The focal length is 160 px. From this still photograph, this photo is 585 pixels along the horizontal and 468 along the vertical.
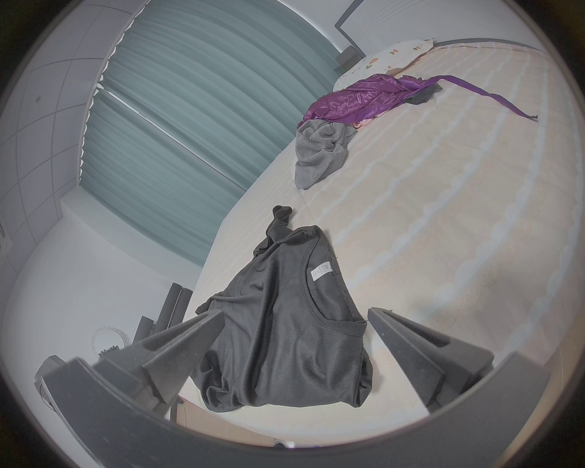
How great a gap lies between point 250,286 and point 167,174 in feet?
6.24

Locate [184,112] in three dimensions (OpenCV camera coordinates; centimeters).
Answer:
(-103.9, -117.9, 109.4)

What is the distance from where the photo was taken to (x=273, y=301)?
264 millimetres

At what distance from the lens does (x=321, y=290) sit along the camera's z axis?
0.20 m

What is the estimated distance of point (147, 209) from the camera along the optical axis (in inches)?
65.87

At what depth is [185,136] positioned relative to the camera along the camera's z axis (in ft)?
4.08

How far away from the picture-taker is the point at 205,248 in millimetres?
2191

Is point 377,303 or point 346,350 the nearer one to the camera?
point 346,350

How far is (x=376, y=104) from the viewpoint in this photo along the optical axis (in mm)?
326

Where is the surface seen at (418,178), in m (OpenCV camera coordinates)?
(0.177, -0.078, 0.177)

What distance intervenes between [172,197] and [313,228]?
6.858 feet

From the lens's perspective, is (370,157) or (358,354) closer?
(358,354)

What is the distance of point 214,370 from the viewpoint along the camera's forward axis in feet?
0.86

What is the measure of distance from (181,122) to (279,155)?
1112 millimetres

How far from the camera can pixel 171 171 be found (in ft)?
4.73

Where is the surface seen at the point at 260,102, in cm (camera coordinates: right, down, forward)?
(-29.1, -120.0, 115.9)

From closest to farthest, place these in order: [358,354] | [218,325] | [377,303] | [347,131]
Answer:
[218,325] → [358,354] → [377,303] → [347,131]

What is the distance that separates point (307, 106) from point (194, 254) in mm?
2465

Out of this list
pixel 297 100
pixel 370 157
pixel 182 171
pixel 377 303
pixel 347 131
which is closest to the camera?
pixel 377 303

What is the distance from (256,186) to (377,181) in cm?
104.0

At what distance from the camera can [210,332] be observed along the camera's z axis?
73 mm

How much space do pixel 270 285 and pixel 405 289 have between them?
0.22 m

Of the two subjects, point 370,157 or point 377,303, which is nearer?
point 377,303
